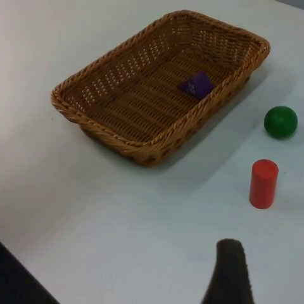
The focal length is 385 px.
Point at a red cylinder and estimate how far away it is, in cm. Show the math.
Position in the image: (263, 183)
Opposite edges: (251, 182), (276, 185)
Size in the image = √((276 − 251)² + (185 − 182)²) = 25 px
Actual size ≈ 2.8 cm
Distance = focal length × actual size ÷ size in the image = 385 × 2.8 ÷ 25 = 43.1 cm
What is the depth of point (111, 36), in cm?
72.7
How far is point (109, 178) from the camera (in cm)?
50.4
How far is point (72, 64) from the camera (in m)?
0.673
